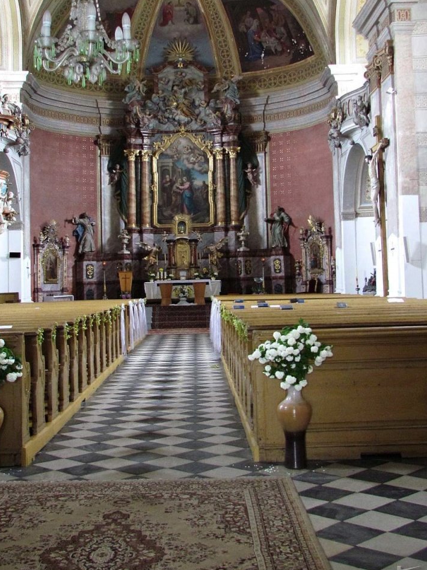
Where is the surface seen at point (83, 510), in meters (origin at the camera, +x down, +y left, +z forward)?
(1.19, 0.69, 4.28)

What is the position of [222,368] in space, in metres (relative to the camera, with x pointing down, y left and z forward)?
(1.08, -0.12, 10.35)

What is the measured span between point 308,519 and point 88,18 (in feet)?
22.9

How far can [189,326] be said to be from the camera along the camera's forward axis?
17890 mm

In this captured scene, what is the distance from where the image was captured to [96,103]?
20.7 m

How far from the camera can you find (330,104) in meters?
18.4

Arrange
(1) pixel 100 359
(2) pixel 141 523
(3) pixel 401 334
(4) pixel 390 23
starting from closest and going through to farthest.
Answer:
1. (2) pixel 141 523
2. (3) pixel 401 334
3. (1) pixel 100 359
4. (4) pixel 390 23

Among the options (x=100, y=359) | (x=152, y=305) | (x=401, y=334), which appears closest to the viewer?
(x=401, y=334)

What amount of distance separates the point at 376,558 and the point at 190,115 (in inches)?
717

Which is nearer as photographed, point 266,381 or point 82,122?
point 266,381

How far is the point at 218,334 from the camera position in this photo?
12533 mm

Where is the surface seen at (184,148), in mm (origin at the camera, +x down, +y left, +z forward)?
(-3725, 797, 20970)

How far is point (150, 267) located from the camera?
20.1 metres

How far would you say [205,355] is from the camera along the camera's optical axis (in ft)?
39.5

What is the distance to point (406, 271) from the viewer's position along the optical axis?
37.5 feet

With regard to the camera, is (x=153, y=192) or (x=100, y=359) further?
(x=153, y=192)

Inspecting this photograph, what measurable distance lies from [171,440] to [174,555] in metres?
2.51

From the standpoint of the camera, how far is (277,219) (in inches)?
787

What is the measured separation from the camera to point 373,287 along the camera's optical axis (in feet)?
51.0

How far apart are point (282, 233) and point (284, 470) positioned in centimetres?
1516

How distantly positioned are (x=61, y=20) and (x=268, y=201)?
707cm

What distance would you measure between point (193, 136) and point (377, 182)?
918cm
